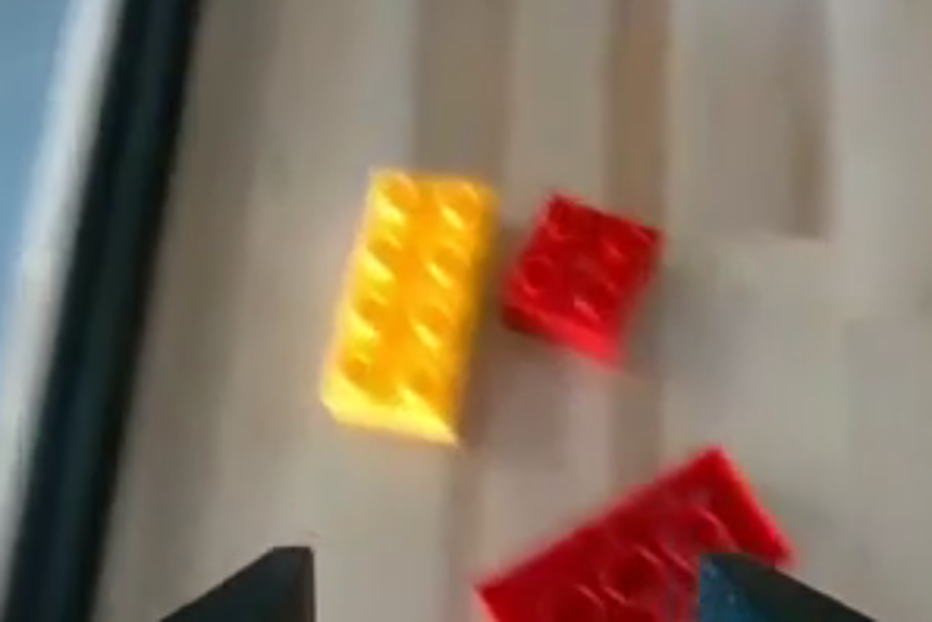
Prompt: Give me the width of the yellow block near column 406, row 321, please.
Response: 3.4 centimetres

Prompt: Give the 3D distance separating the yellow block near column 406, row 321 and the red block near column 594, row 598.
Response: 8.2 centimetres

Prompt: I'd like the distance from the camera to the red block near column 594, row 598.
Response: 22.7 centimetres

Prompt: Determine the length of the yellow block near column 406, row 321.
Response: 6.6 centimetres

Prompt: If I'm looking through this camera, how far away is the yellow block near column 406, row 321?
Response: 25.4 centimetres

